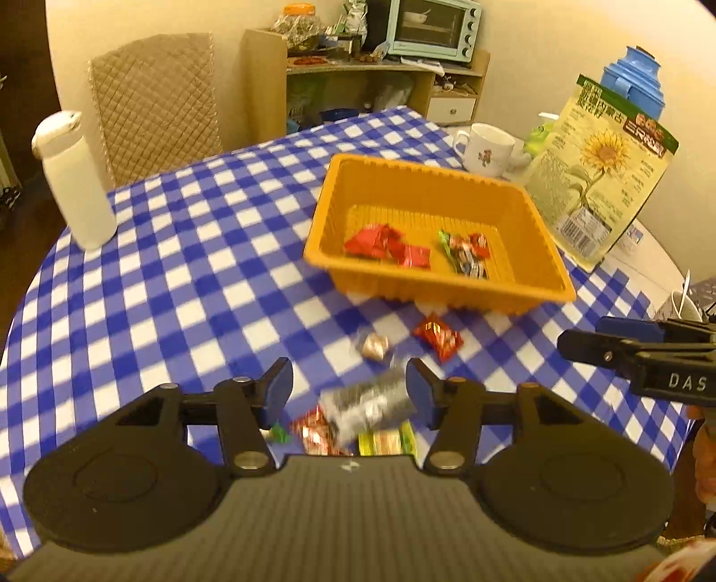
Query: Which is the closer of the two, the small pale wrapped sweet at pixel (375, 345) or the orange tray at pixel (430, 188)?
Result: the small pale wrapped sweet
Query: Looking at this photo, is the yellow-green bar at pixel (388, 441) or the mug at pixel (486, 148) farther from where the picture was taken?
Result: the mug
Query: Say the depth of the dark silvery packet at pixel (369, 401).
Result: around 24.9cm
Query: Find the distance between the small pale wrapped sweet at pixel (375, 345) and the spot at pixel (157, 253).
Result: around 28.1cm
